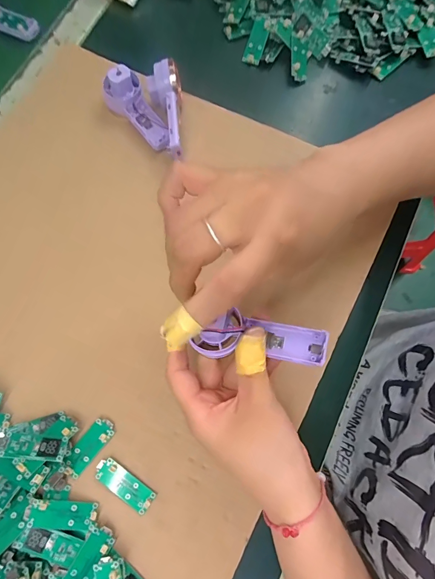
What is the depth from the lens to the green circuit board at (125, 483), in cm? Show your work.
Edge pixels: (98, 464), (150, 506)
Actual span across the view ≈ 5.3 cm
Span in the image = sqrt((150 - 98)^2 + (506 - 464)^2) = 67 px
Focal length ≈ 330 px
Distance = focal length * actual span / span in the image = 330 * 5.3 / 67 = 26.1 cm
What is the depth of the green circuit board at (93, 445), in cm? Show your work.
Edge pixels: (110, 421), (68, 471)
Actual span across the view ≈ 5.4 cm
Span in the image = sqrt((110 - 68)^2 + (471 - 421)^2) = 65 px
Distance = focal length * actual span / span in the image = 330 * 5.4 / 65 = 27.4 cm
